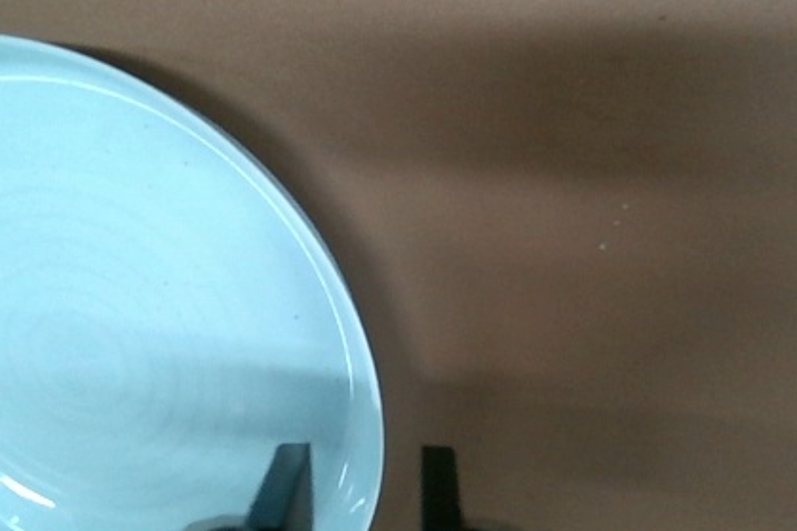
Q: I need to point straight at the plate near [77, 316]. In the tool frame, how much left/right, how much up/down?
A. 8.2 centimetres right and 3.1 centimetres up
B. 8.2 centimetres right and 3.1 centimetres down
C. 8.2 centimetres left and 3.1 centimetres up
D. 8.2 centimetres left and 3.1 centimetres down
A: C
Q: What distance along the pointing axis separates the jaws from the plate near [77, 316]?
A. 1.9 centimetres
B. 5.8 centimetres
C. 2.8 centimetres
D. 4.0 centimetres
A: D
